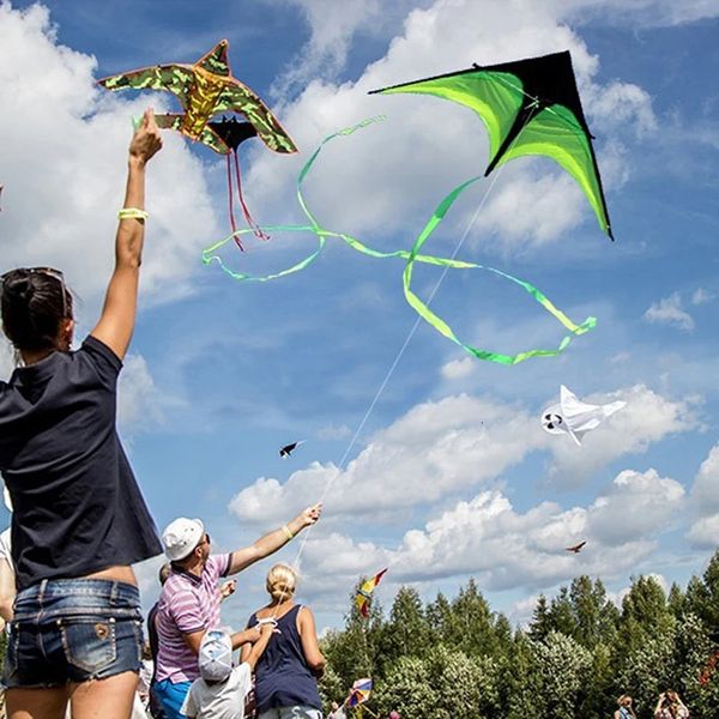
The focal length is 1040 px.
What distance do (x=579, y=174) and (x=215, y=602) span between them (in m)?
4.11

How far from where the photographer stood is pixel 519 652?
4522 cm

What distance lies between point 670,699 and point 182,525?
49.4 ft

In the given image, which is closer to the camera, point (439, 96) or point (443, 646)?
point (439, 96)

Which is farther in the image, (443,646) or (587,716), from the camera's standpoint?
(443,646)

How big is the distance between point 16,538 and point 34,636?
0.23m

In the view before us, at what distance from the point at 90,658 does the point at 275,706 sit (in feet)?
10.1

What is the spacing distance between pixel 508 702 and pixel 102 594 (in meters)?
45.2

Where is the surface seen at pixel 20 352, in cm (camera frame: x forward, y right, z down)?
(225, -73, -1)

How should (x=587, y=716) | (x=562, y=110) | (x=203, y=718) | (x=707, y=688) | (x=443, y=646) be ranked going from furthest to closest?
1. (x=443, y=646)
2. (x=587, y=716)
3. (x=707, y=688)
4. (x=562, y=110)
5. (x=203, y=718)

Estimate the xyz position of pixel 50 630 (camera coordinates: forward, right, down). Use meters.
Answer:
(2.04, -0.61, 0.53)

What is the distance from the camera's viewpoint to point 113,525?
2146 mm

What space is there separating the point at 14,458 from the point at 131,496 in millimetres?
256

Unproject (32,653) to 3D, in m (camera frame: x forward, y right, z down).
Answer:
(2.06, -0.65, 0.59)

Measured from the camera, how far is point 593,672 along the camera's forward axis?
41.0 meters

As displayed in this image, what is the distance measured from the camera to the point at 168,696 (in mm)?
4484

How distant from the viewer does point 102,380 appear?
215cm

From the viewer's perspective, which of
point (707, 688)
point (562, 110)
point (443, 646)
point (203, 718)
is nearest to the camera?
point (203, 718)

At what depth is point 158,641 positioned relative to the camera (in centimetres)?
451

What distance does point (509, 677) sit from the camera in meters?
44.8

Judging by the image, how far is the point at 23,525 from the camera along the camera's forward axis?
2160 mm

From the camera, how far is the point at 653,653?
115 feet

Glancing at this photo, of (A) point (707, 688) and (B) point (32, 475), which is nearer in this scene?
(B) point (32, 475)
